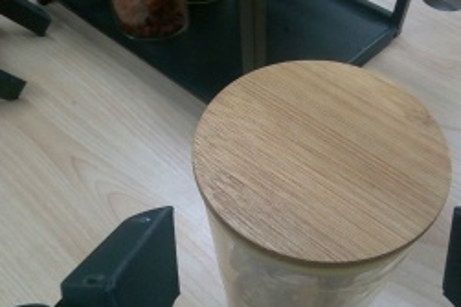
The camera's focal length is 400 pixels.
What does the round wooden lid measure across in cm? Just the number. 6.6
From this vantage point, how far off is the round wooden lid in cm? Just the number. 10.4
